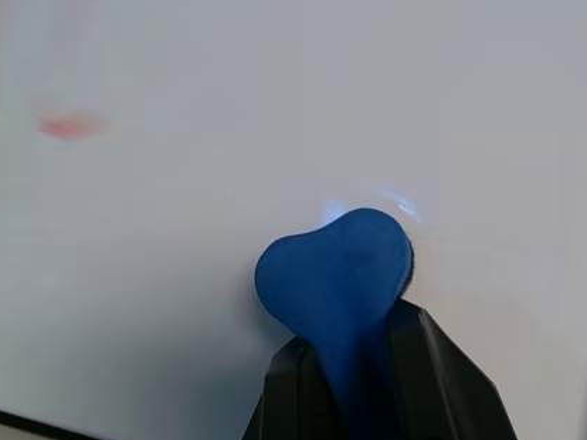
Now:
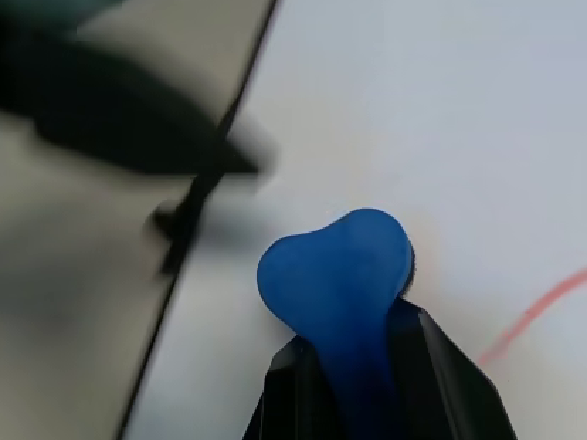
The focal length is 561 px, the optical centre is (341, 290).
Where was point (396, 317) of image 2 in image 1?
on the gripper
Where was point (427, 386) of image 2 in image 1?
on the gripper
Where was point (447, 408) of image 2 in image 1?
on the gripper
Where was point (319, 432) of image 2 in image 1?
on the gripper
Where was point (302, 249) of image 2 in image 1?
moved
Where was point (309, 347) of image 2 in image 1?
on the gripper
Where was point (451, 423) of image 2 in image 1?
on the gripper
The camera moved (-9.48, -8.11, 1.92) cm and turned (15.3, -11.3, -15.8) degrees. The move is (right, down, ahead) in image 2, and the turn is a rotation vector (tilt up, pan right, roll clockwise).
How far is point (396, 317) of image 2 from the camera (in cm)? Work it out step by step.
In image 1: it moves with the camera, so can't triangulate
Depth by eye ≈ 11.7 cm
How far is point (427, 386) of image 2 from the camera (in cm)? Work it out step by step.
In image 1: it moves with the camera, so can't triangulate
Depth by eye ≈ 9.4 cm
